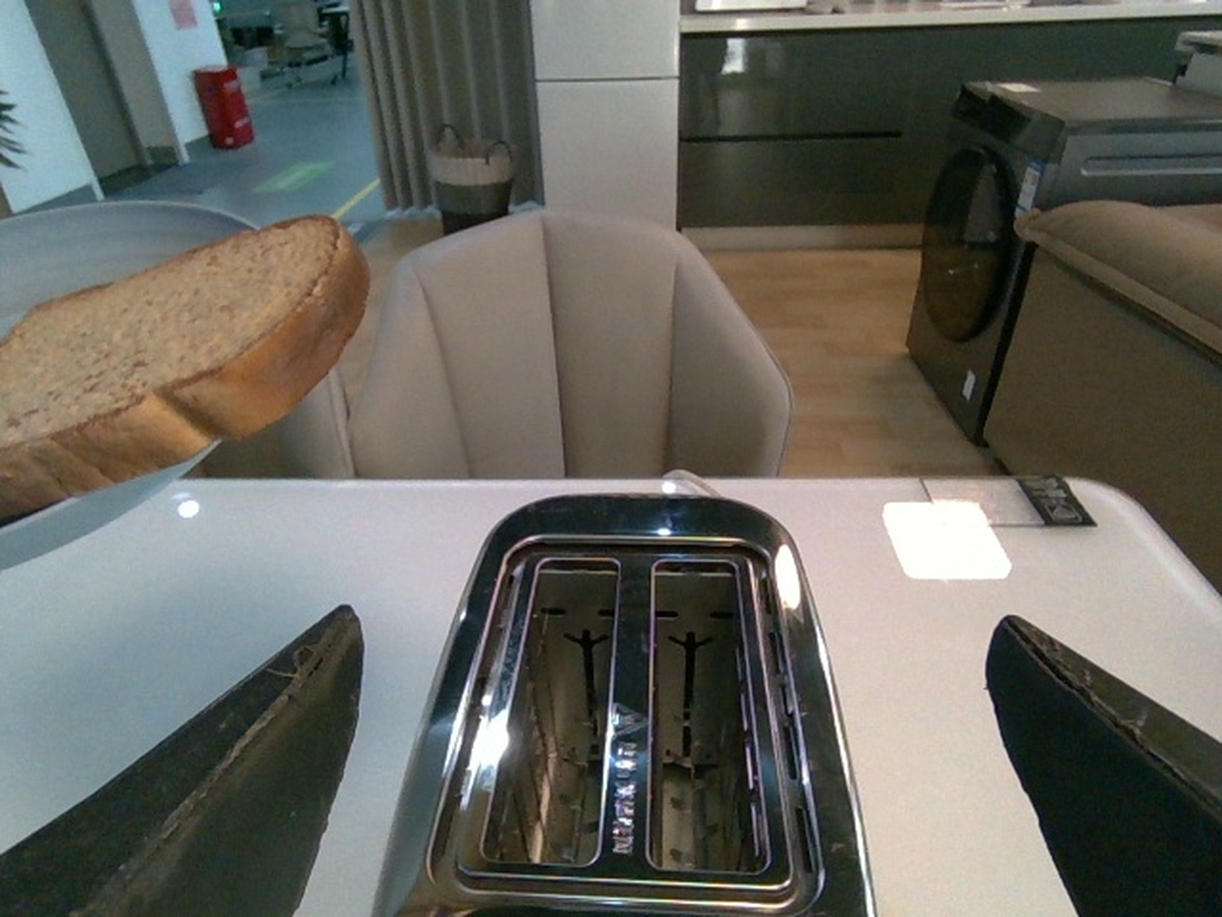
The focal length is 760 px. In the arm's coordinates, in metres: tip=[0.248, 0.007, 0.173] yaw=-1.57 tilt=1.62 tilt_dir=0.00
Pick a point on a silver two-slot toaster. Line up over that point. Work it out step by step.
Silver two-slot toaster: pixel (640, 726)
Where the gripper would land: below the image
Gap right in the image ≈ -0.002 m
Gap up in the image ≈ 0.115 m
Image right, in the arm's axes = (cos(yaw), sin(yaw)) = (cos(-1.57), sin(-1.57)) = (0.001, -1.000)
Image up, in the arm's axes = (-sin(yaw), cos(yaw)) = (1.000, 0.001)
Move = gap right × image right + gap up × image up = -0.002 × (0.001, -1.000) + 0.115 × (1.000, 0.001) = (0.115, 0.002) m
Target = tip + move = (0.248, 0.007) + (0.115, 0.002) = (0.363, 0.009) m
Length of the move = √(0.115² + 0.002²) = 0.115 m
Lined up already (within 0.02 m)? 0.115 ≥ 0.02, so no
